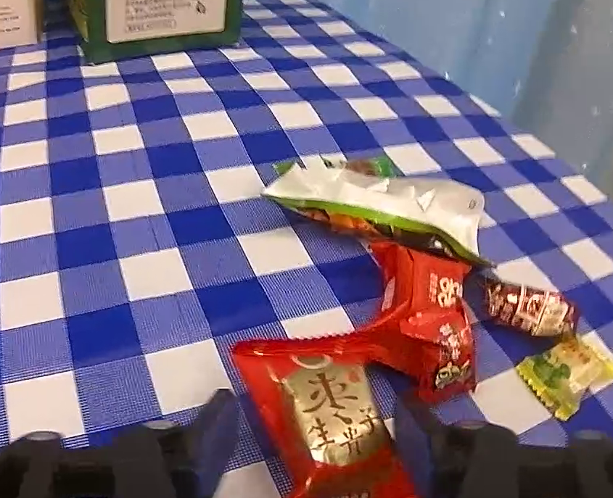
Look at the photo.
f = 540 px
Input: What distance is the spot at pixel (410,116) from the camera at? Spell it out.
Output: thirty-seven centimetres
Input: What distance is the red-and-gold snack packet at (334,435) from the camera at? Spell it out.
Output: fourteen centimetres
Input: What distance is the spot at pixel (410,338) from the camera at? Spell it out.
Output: nineteen centimetres
